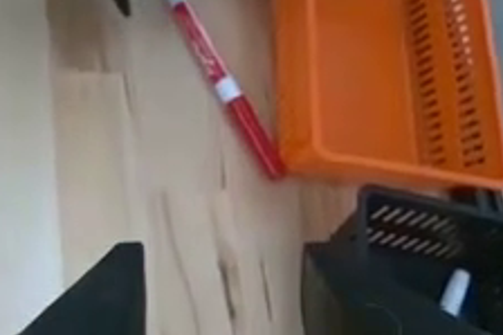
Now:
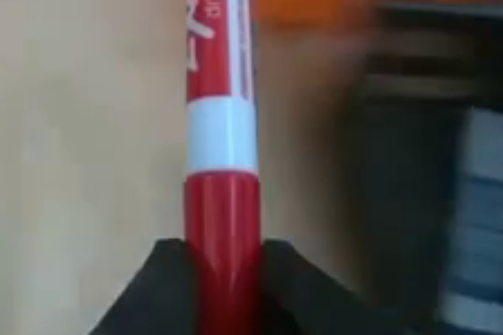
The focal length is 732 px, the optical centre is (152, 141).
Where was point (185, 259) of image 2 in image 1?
on the gripper
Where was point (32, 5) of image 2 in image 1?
[147, 141]
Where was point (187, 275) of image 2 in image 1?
on the gripper
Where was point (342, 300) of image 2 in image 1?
on the gripper
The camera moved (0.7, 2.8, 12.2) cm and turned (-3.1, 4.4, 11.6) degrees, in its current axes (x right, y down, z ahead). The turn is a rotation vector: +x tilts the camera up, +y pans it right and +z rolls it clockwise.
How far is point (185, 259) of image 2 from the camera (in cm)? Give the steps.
In image 1: it moves with the camera, so can't triangulate
Depth ≈ 9.8 cm
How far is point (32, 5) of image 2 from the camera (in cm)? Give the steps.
In image 1: (147, 141)
Lens distortion: small
Corrected for the turn = (147, 141) rotated by (3.1, -4.4, -11.6) degrees = (87, 108)
Disparity in y = 108 − 5 = 103 px
Pixels from centre = 108 − 141 = -33 px
Depth = (focal length × move down − pixels from centre × move ahead) ÷ disparity = (732 × 2.8 − (-33) × 12.2) ÷ 103 = (2049.6 − (-402.6)) ÷ 103 = 2452.2 ÷ 103 = 23.8 cm
